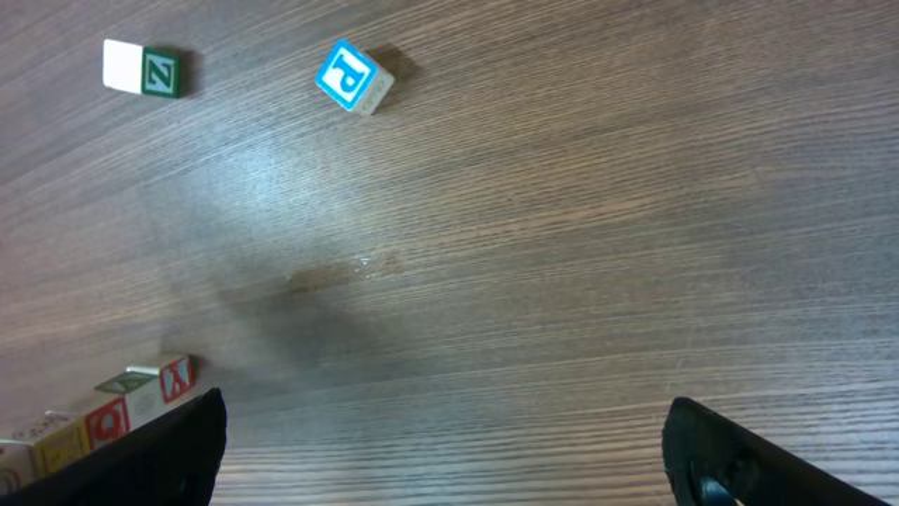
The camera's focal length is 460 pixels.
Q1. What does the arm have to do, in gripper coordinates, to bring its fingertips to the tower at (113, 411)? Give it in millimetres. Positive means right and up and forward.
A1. (-221, -148, 154)

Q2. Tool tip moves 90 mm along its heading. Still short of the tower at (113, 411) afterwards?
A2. Yes.

